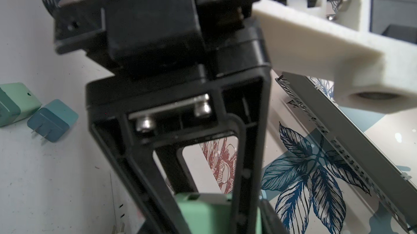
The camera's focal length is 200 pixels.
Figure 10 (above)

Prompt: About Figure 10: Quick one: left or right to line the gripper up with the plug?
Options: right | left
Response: left

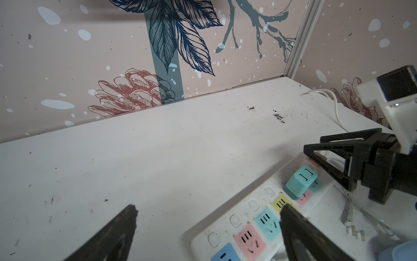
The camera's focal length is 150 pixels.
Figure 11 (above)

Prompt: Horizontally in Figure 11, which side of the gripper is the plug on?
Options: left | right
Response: right

